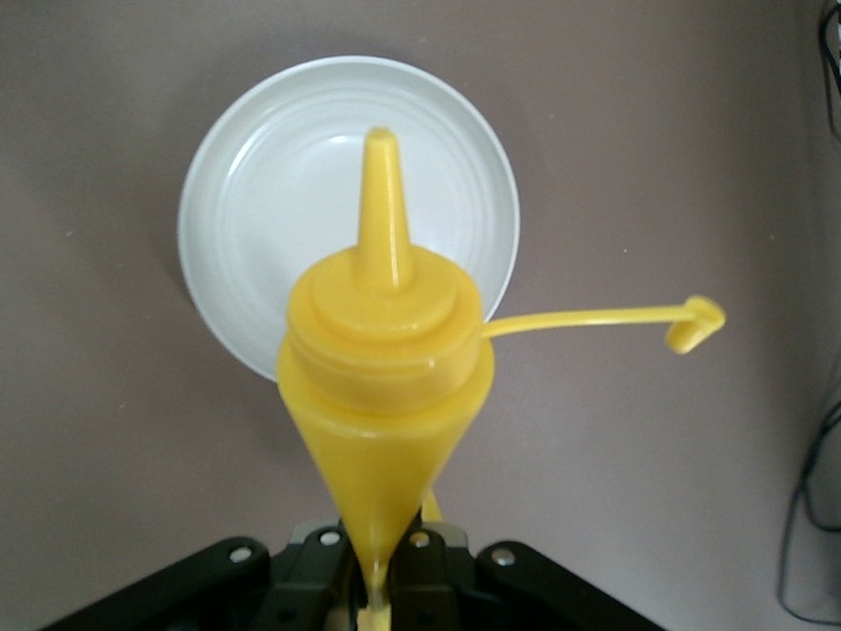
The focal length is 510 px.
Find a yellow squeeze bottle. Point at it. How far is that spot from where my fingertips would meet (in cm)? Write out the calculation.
Where the fingertips would meet: at (390, 502), depth ≈ 16.4 cm
Yellow squeeze bottle: at (386, 355), depth ≈ 9.0 cm
Forward = object depth − fingertip depth = 9.0 − 16.4 = -7.4 cm
Right of the fingertips ≈ 0.4 cm
Down from the fingertips ≈ -5.3 cm
Straight-line distance = √(forward² + right² + down²) = √((-7.4)² + 0.4² + (-5.3)²) = 9.1 cm
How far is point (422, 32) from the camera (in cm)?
29.3
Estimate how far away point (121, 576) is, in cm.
34.8
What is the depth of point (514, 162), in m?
0.339
